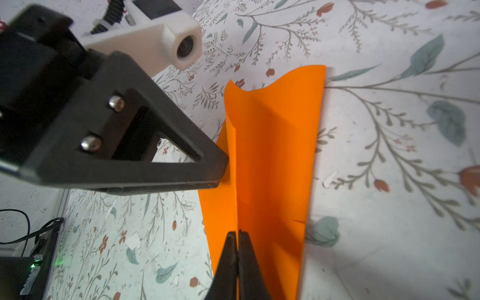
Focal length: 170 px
> Relative to the gripper, where exactly is the orange paper at (257,202): left/right, above/below, ahead/behind in centimetres?
right: 1.4; up: 0.3; forward: 2.5
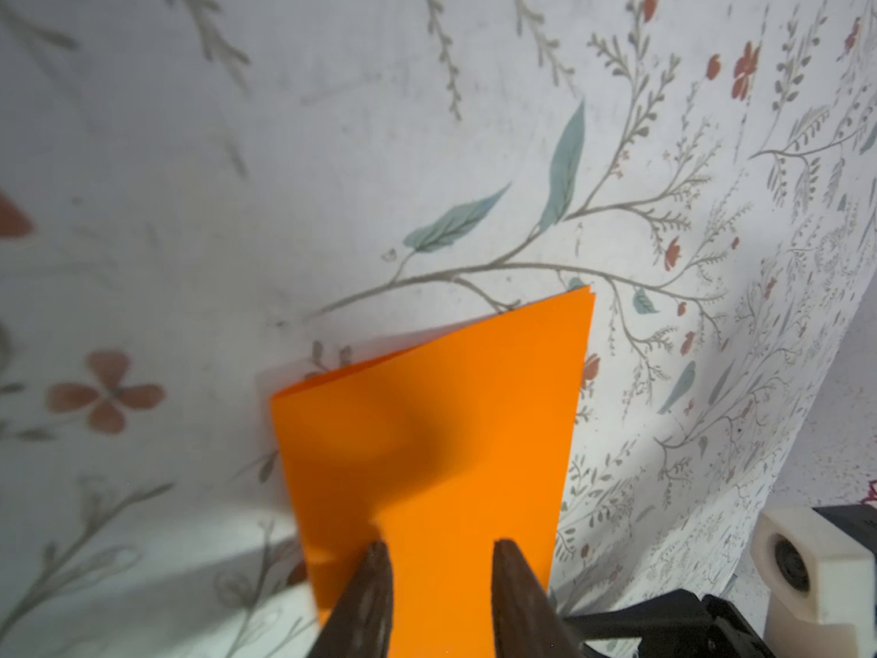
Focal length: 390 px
> Relative to the gripper, where exactly is the orange paper at (426,439): left/right, above/below, ahead/behind in centimetres?
left: 0.4; up: 2.0; forward: 1.9
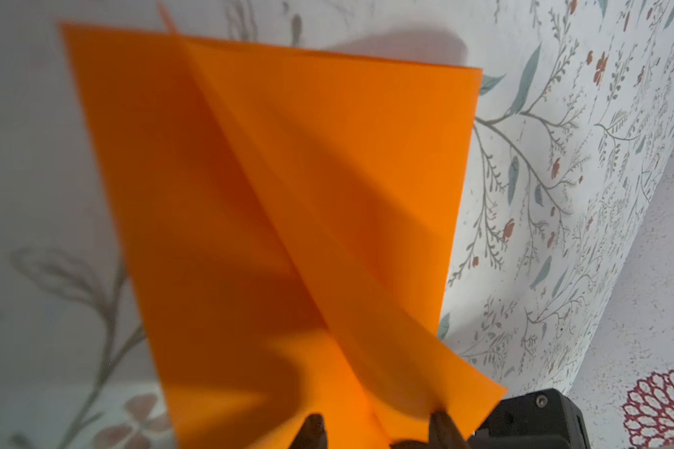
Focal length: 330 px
> Relative to the gripper, where exactly is the paper at (282,163): left/right, above/below, ahead/behind in centimetres?
left: 2.1; up: 6.9; forward: 1.1
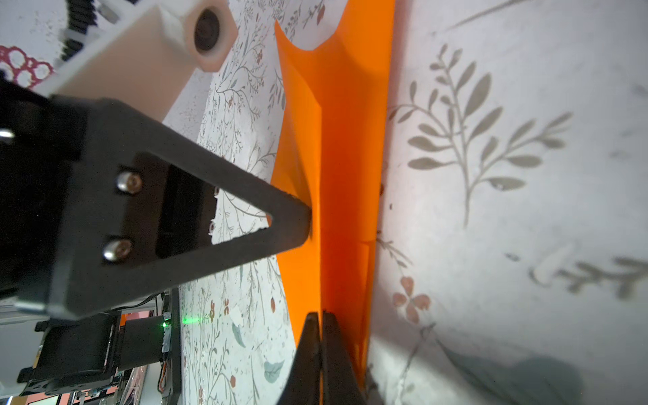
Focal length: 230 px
> Relative to the gripper, where exactly is the orange paper at (340,283): left/right, above/below, ahead/behind in centimetres?
right: 0.9; up: 1.3; forward: 1.0
